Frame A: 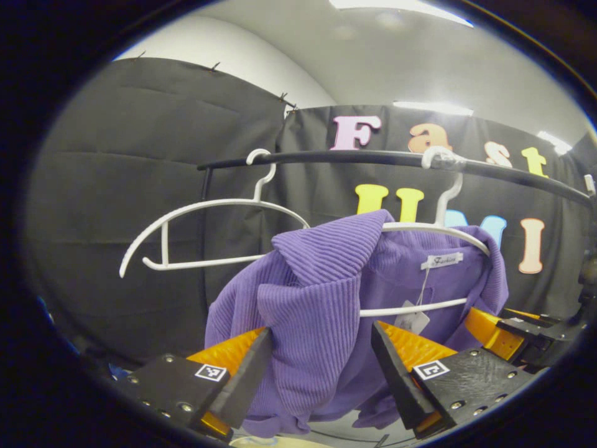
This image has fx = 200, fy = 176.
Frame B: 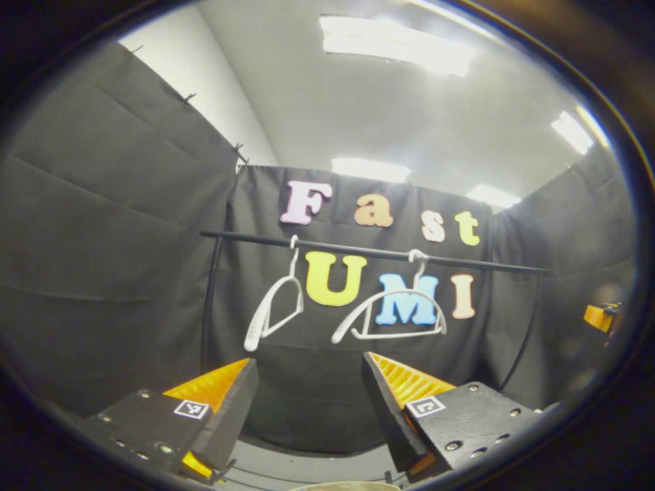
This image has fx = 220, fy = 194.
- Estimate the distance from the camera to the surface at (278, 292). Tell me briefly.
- It's about 1.133 m away.
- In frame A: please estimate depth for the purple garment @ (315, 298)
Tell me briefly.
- It's roughly 0.109 m from the lens.
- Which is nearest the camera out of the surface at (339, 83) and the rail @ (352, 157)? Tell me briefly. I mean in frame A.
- The rail @ (352, 157) is nearer.
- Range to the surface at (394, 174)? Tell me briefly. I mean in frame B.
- 3.770 m, roughly.
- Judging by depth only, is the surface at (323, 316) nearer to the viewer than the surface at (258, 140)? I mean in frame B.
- Yes
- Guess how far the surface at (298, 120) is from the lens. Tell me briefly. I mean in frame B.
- I'd estimate 2.673 m.
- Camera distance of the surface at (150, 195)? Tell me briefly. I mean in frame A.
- Somewhere near 0.732 m.
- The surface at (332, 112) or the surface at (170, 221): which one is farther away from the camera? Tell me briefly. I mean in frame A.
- I'd go with the surface at (332, 112).
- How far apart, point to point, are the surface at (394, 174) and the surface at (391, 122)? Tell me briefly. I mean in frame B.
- 1.417 m
